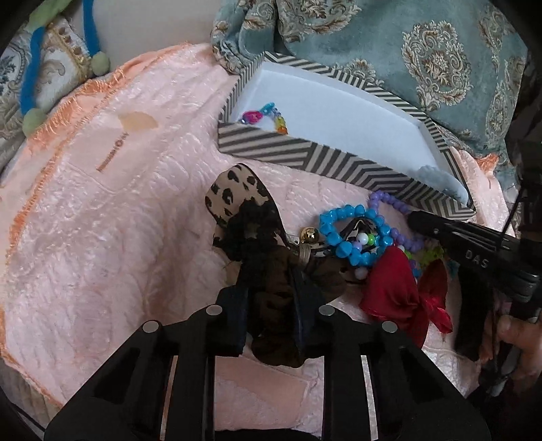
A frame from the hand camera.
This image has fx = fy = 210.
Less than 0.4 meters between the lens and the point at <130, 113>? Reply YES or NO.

YES

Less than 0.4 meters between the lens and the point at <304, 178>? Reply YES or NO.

YES

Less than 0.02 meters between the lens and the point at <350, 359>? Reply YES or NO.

NO

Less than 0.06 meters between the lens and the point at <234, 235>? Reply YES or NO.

NO

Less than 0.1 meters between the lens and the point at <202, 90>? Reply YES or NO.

NO

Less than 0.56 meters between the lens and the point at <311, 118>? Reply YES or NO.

YES

